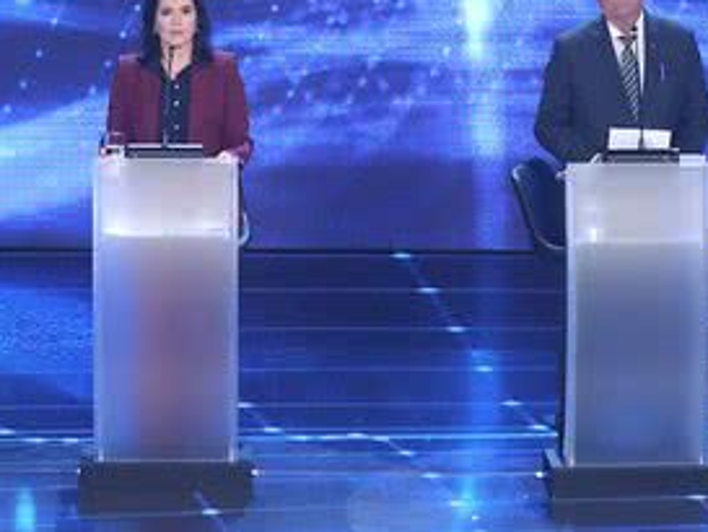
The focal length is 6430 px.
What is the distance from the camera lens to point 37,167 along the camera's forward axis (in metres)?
23.7

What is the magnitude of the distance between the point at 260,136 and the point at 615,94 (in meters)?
8.29

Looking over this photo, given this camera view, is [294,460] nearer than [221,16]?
Yes

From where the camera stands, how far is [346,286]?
21962mm

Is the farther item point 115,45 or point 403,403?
point 115,45

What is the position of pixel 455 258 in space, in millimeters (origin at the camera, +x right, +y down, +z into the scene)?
(369, -28, 23537)

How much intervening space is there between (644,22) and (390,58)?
7.96m

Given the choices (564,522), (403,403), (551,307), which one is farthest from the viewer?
(551,307)

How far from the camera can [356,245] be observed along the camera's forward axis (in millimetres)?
23949

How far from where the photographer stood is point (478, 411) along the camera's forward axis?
1699cm

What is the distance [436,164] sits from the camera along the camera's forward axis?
23770 mm

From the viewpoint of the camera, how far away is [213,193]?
1455 cm

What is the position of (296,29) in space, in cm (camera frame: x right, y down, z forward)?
(-21, -86, 2354)

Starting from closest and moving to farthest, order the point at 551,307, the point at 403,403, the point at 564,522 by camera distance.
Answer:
the point at 564,522, the point at 403,403, the point at 551,307

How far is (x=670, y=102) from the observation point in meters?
15.5

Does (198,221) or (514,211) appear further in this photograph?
(514,211)

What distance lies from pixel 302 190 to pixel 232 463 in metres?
9.08

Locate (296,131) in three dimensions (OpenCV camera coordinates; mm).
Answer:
(-210, -497, 23708)

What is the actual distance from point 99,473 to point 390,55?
888 cm

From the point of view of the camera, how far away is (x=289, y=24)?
2352 cm

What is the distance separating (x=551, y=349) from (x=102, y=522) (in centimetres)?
494

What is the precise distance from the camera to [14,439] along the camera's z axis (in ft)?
53.1

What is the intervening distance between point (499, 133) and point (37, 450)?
25.9ft
